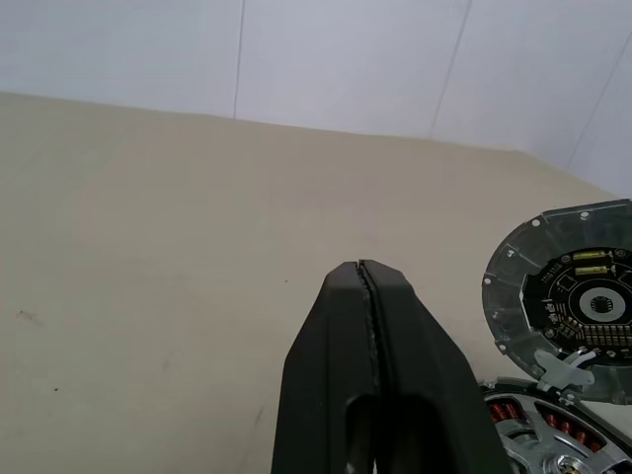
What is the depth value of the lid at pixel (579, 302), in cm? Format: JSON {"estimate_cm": 16.3}
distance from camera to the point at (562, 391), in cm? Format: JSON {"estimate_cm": 17.3}
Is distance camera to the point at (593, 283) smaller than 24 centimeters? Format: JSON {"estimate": true}
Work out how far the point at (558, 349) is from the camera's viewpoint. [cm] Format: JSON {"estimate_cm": 17.2}
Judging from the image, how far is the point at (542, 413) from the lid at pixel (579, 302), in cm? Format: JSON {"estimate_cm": 5.0}
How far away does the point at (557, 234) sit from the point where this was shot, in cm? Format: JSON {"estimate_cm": 15.7}
